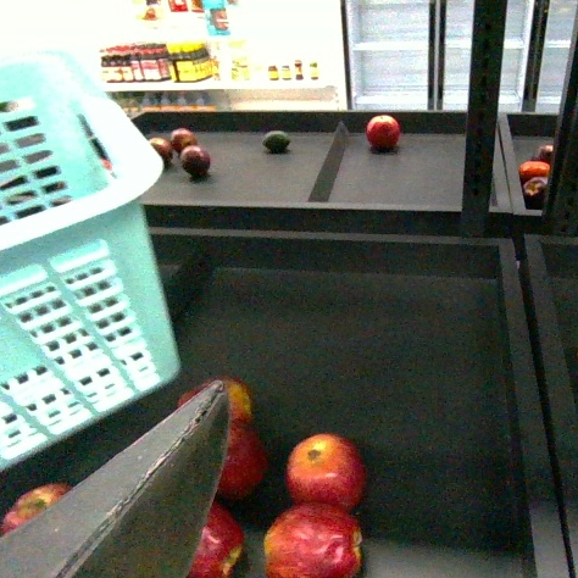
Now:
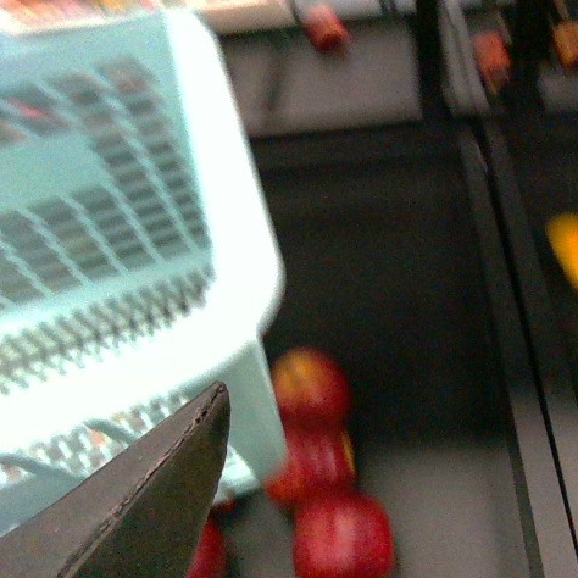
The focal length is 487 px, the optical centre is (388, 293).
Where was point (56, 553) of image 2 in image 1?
on the gripper
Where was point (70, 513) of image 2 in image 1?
on the gripper
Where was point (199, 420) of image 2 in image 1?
on the gripper
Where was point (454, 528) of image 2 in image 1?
out of view
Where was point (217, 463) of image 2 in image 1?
on the gripper
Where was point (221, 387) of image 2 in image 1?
on the gripper
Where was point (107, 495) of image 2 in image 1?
on the gripper
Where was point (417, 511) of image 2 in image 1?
out of view
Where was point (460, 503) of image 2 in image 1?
out of view
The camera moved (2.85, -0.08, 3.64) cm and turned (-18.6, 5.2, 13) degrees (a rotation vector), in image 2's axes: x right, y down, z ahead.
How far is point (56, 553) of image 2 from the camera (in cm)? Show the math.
Same point in image 1: it moves with the camera, so can't triangulate
Depth by eye ≈ 5.8 cm
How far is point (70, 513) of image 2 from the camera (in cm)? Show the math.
Same point in image 1: it moves with the camera, so can't triangulate
Depth by eye ≈ 6.4 cm
